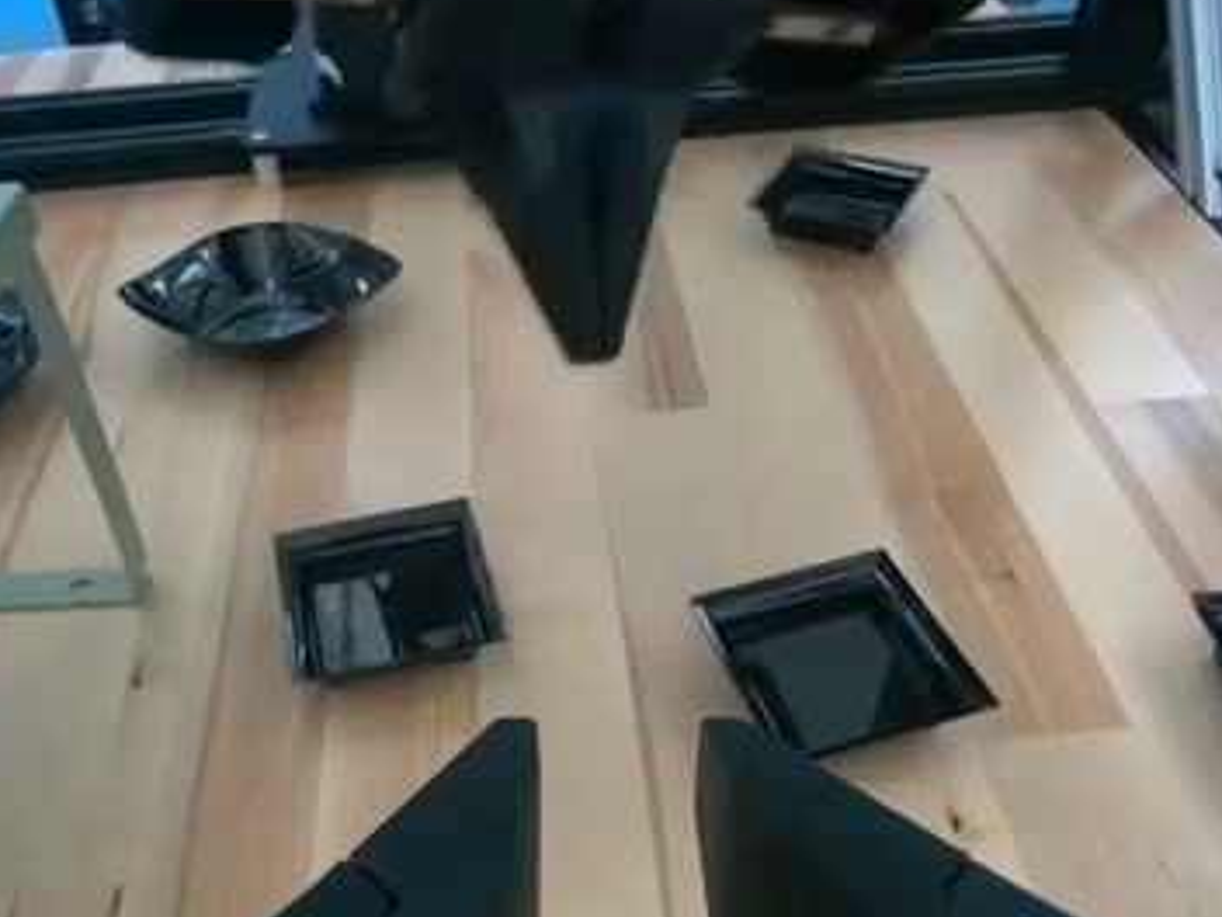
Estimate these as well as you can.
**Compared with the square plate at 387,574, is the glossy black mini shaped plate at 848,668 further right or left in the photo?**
right

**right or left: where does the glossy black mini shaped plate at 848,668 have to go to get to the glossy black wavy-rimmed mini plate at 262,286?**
left

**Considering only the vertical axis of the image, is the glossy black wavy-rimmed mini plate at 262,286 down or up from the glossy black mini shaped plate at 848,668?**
up

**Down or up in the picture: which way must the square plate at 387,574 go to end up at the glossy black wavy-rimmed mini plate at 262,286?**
up

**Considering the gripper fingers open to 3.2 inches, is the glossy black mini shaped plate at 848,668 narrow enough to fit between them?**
yes

